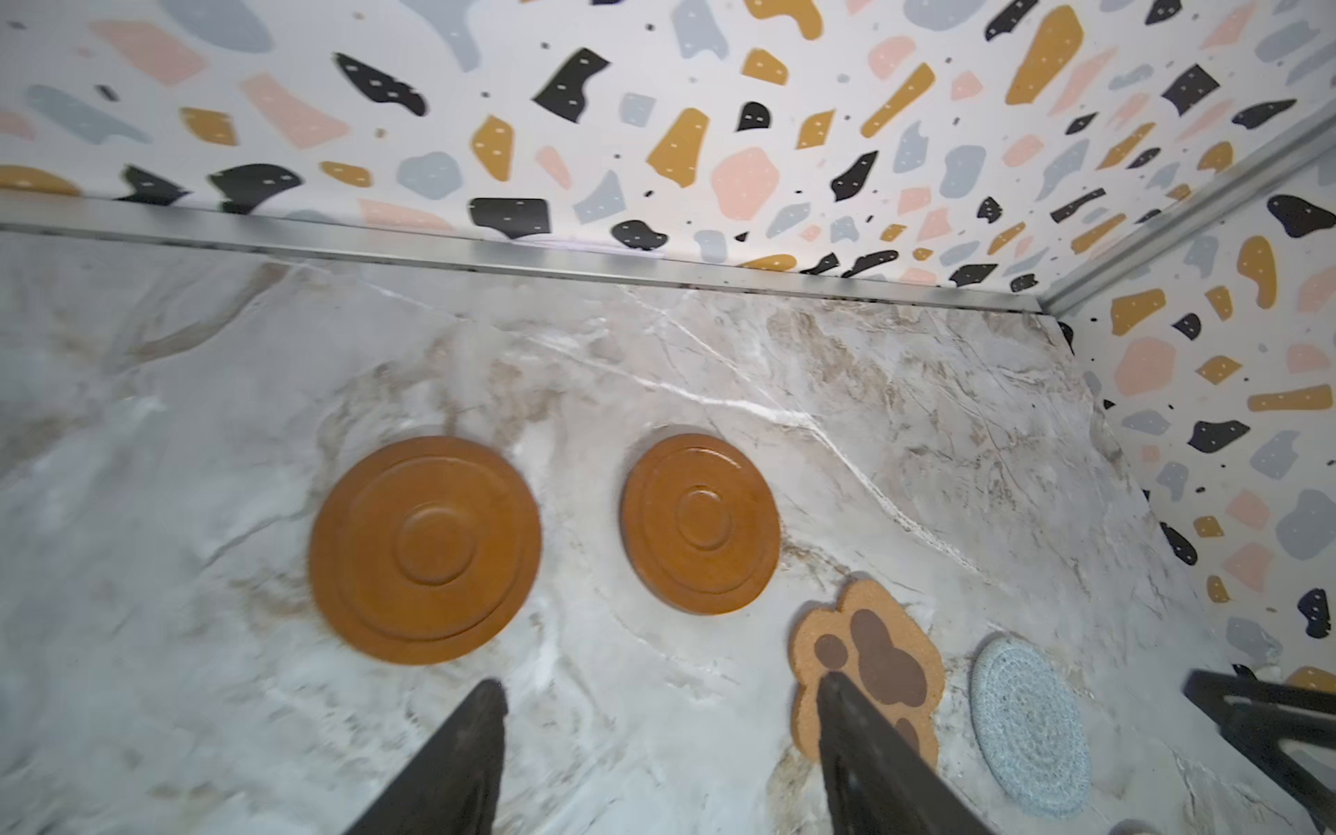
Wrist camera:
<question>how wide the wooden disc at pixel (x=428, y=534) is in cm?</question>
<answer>Something like 10.7 cm.</answer>
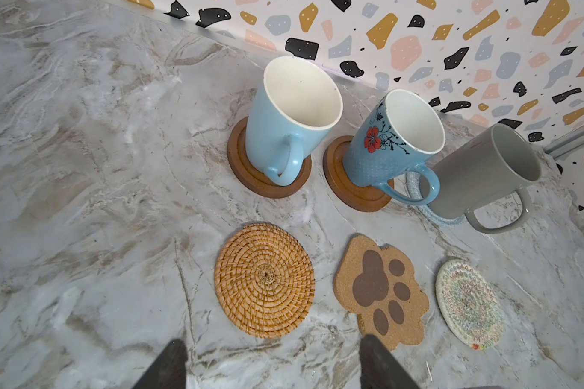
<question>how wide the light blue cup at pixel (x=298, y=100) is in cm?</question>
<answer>Something like 7.2 cm.</answer>
